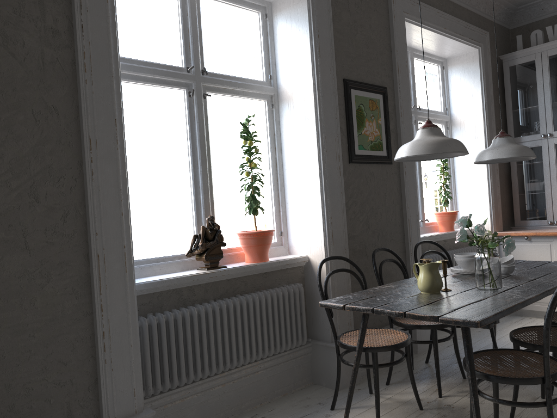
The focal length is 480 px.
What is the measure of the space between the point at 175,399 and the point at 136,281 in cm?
69

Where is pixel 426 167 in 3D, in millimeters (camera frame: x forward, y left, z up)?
(11554, -3056, 985)

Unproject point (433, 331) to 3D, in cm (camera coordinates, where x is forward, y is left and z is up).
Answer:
(305, -85, -77)

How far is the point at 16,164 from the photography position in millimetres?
2025

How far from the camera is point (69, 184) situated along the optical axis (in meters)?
2.17

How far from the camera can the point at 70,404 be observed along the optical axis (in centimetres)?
213

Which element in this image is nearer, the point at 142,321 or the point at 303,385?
the point at 142,321

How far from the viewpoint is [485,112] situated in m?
5.01

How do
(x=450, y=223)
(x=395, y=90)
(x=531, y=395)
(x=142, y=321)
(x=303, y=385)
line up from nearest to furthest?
(x=142, y=321) < (x=531, y=395) < (x=303, y=385) < (x=395, y=90) < (x=450, y=223)

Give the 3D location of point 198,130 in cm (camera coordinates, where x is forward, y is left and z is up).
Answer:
(307, 64, 50)

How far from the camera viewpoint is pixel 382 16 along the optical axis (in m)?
3.88

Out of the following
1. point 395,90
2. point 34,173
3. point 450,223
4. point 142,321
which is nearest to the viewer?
point 34,173

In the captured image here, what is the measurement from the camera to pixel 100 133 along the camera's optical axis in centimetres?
225

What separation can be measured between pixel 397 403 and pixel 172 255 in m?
1.65

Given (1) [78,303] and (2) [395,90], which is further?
(2) [395,90]

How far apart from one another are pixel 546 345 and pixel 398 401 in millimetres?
1248

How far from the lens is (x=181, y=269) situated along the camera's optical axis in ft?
9.65

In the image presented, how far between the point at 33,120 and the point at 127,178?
472mm

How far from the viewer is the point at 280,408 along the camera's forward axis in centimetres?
301

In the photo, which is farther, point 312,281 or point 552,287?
point 312,281

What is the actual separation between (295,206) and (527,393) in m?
1.91

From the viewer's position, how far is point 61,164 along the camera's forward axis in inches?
84.6

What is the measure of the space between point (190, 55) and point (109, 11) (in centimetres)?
81
